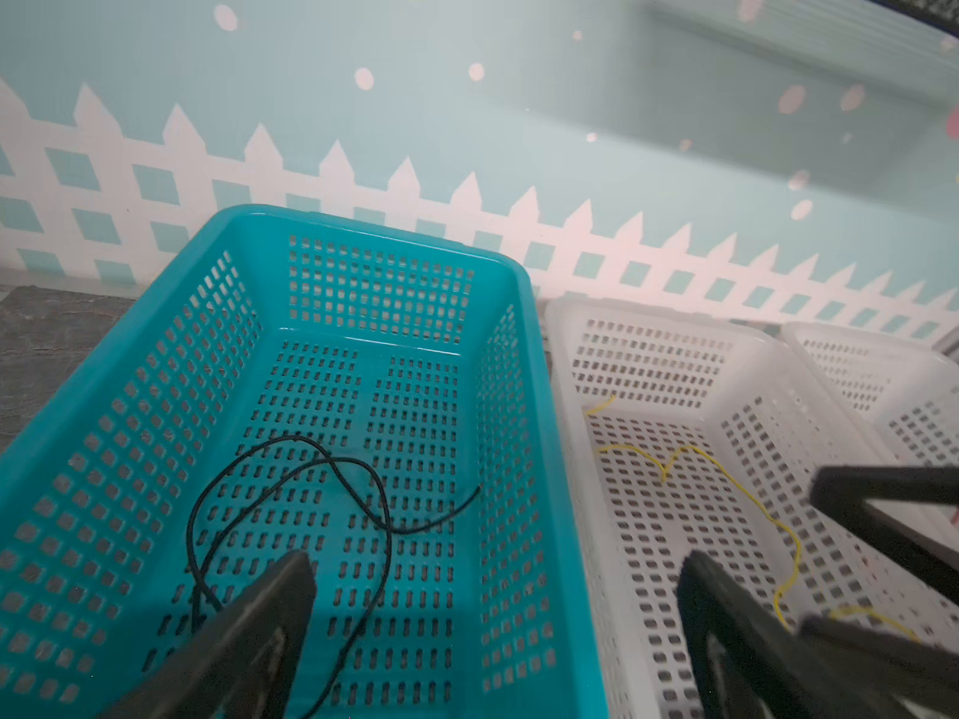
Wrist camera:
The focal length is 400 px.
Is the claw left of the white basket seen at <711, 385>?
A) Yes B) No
A
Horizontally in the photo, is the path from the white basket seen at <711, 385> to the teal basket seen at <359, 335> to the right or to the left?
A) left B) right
A
